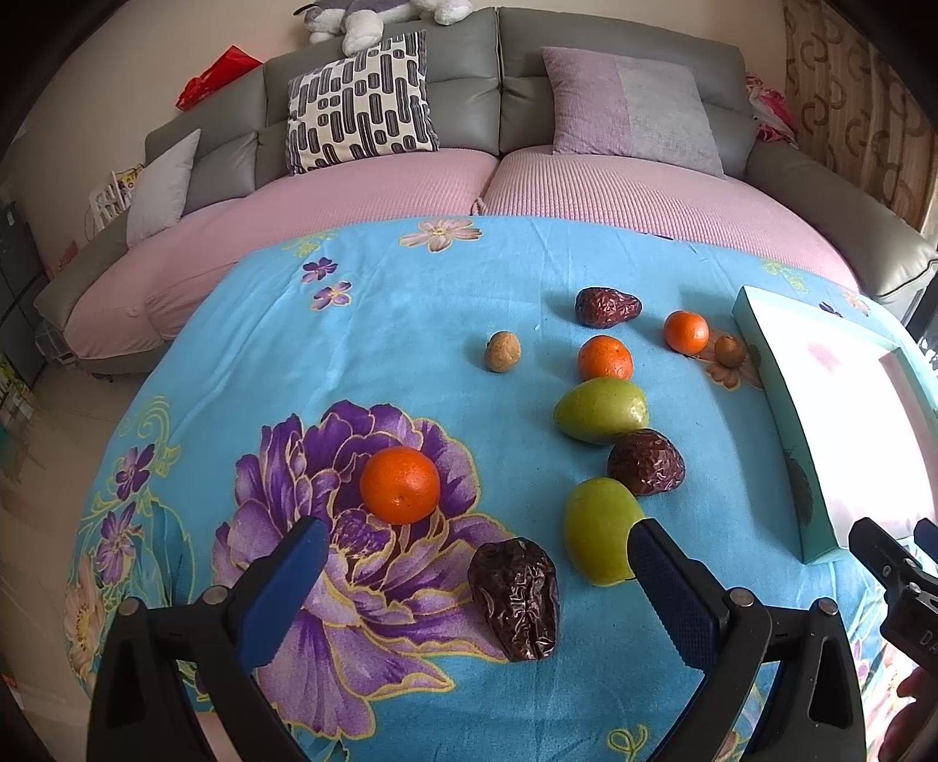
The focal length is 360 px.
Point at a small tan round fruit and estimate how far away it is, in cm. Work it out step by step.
Pixel: (503, 350)
Endpoints: (499, 372), (506, 331)
Size in pixels = √((506 − 499)² + (372 − 331)²) = 42 px
Physical size ≈ 2.7 cm
Depth = focal length × physical size / size in pixels = 360 × 2.7 / 42 = 23.1 cm
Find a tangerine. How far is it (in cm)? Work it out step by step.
Pixel: (400, 485)
Endpoints: (359, 485), (441, 485)
Size in pixels = 441 − 359 = 82 px
Physical size ≈ 3.9 cm
Depth = focal length × physical size / size in pixels = 360 × 3.9 / 82 = 17.1 cm
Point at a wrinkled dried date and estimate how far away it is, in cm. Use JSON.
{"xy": [516, 598], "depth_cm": 12.9}
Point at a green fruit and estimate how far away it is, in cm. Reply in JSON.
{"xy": [600, 531], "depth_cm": 13.9}
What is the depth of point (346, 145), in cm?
62.5
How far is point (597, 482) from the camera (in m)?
0.157
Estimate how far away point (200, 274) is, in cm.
50.3
